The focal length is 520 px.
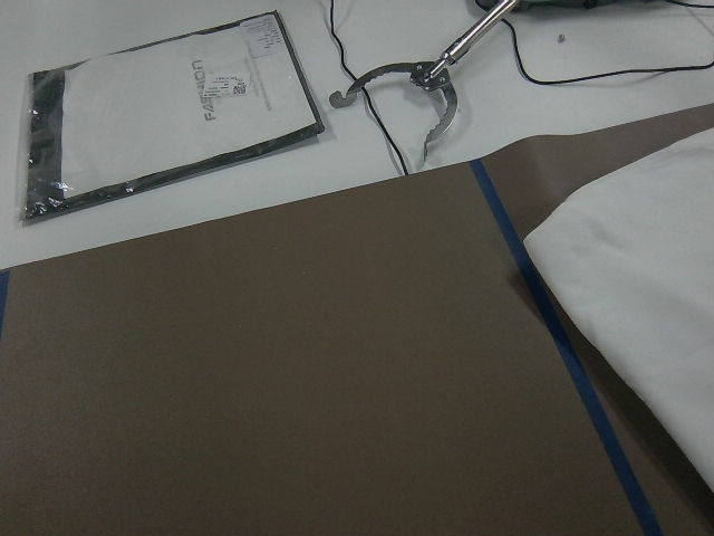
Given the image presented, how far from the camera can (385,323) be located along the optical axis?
1.223 ft

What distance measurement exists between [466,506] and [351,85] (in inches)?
19.72

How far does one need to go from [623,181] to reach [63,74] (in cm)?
72.3

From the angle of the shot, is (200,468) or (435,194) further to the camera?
(435,194)

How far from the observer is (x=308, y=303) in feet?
1.266

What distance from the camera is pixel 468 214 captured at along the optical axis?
41.6 centimetres

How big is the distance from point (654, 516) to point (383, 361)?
183 millimetres

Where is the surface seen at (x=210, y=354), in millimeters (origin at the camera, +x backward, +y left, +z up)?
(-371, 105, -60)

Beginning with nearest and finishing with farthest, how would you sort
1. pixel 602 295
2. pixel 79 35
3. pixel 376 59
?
pixel 602 295 → pixel 376 59 → pixel 79 35

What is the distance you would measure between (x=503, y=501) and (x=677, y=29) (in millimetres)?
665

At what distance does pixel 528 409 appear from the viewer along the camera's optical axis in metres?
0.334

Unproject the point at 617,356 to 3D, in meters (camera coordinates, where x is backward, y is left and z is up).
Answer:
(-0.334, -0.167, -0.055)

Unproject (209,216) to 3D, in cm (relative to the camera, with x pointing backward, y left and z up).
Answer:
(-57.1, 16.3, 6.0)

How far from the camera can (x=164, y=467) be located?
13.10 inches

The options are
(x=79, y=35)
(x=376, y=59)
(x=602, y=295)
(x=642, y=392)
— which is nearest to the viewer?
(x=642, y=392)

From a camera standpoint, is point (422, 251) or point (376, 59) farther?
point (376, 59)

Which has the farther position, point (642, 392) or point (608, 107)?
point (608, 107)

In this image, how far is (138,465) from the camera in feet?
1.099

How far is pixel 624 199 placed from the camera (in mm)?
399

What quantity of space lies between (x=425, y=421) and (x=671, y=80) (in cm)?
55.0

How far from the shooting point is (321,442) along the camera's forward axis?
33.3cm

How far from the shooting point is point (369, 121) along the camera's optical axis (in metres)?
0.625

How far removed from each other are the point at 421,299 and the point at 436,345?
0.037 meters
